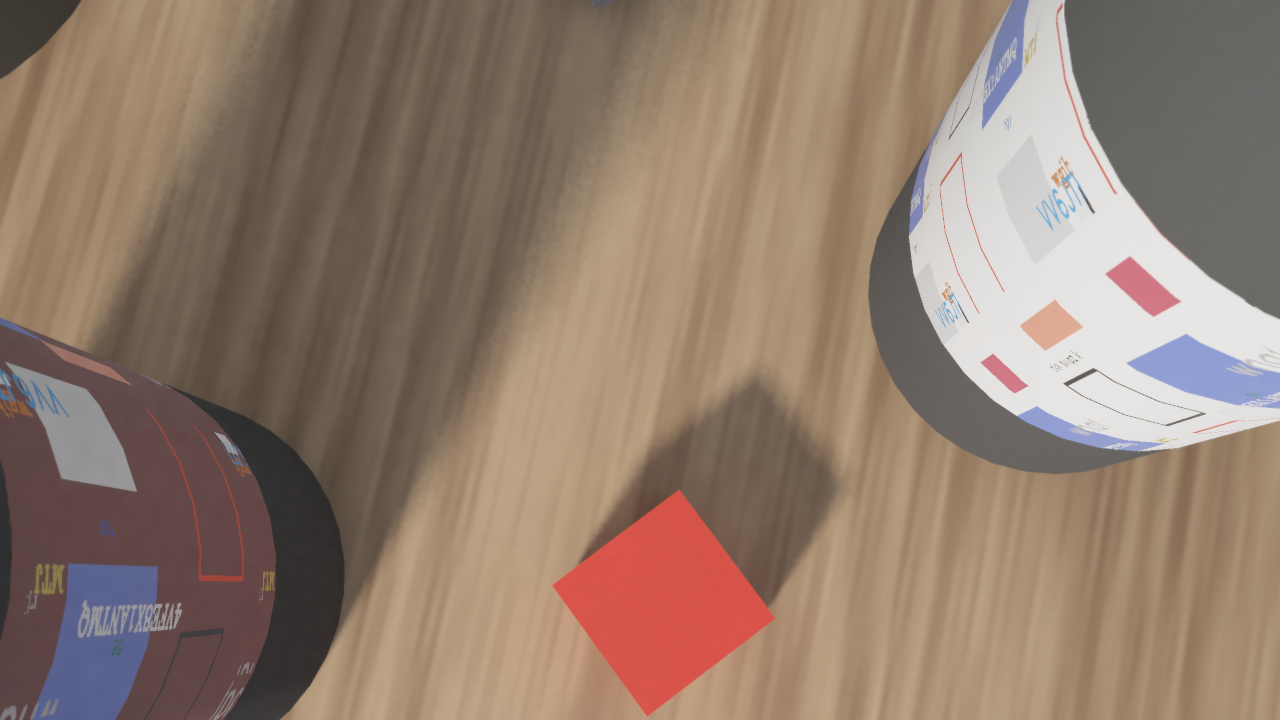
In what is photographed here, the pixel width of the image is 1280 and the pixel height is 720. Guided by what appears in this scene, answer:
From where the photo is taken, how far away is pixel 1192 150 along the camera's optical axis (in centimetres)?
10.0

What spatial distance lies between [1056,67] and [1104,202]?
1.3 centimetres

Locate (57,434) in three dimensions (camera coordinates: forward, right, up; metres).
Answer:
(0.125, -0.054, -0.007)

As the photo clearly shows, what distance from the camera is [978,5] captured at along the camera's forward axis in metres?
0.237

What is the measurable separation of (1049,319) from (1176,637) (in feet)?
0.319

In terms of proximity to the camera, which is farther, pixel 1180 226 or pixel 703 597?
pixel 703 597

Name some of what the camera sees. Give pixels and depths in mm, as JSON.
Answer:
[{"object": "cube", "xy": [663, 602], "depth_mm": 199}]

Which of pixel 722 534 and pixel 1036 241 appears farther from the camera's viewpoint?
pixel 722 534

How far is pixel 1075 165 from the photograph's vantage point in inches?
4.73

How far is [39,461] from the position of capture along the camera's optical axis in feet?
0.390

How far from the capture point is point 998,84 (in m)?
0.139

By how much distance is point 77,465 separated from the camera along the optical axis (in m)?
0.127

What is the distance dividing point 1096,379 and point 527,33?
0.127 m

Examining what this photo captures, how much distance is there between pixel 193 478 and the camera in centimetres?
15.9

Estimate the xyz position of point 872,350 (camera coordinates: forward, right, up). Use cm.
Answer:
(22.8, 3.9, 0.2)

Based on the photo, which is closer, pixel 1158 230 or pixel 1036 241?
pixel 1158 230

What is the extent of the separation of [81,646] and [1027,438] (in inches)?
5.07

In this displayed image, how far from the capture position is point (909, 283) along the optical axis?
193mm
